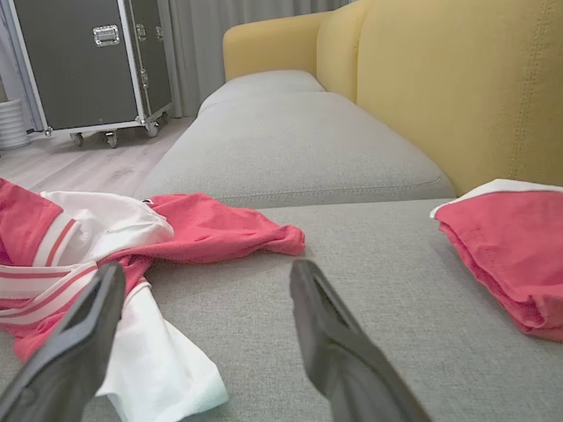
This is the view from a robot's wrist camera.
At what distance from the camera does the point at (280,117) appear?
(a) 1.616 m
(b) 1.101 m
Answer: (b)
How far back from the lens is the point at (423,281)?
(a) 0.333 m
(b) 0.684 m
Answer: (a)
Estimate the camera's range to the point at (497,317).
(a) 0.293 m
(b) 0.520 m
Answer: (a)
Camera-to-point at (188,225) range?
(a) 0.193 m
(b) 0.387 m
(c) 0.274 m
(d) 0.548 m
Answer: (b)
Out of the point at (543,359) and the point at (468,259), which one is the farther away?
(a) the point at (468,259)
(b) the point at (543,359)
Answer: (a)
